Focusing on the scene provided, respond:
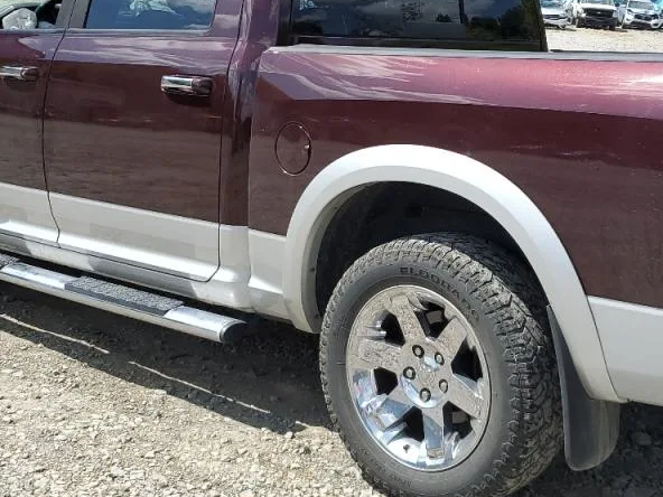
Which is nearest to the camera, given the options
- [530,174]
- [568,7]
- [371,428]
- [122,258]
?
[530,174]

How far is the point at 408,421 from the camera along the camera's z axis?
11.1ft

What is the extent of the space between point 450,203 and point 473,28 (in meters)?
1.29

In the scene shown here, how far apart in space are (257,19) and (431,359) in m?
1.38

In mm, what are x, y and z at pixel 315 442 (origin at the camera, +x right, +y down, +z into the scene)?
(-57, 715, 3846)

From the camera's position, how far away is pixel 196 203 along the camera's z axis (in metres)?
3.80

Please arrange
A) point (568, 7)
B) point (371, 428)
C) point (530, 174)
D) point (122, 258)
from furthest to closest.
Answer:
point (568, 7) > point (122, 258) > point (371, 428) > point (530, 174)

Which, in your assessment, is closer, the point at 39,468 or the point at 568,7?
the point at 39,468

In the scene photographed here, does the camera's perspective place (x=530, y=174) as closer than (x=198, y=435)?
Yes

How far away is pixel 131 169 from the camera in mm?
3987

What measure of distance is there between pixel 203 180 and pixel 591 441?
1.66 metres

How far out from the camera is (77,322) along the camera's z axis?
5162 millimetres

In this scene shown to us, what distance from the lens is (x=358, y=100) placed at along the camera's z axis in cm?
326

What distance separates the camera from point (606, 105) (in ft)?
8.81

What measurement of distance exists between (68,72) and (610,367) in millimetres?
2536

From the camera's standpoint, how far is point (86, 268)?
14.2 ft

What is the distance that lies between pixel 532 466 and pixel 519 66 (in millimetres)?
1180

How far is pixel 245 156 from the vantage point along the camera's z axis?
362 centimetres

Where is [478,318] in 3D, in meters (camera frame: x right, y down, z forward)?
(0.43, 0.20, 2.99)

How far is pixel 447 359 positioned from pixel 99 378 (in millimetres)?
1880

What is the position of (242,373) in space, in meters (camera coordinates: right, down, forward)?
(-0.38, 0.54, 4.54)

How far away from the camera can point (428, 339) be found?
3.19 meters

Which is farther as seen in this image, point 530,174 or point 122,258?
point 122,258
